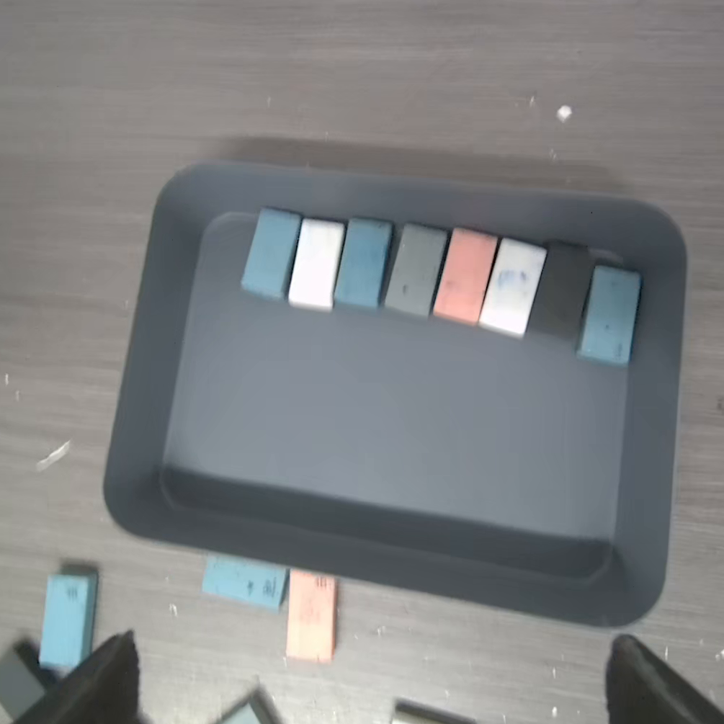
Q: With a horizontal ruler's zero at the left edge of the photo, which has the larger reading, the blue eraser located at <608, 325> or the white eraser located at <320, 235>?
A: The blue eraser.
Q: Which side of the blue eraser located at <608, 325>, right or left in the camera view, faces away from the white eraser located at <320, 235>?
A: Right.
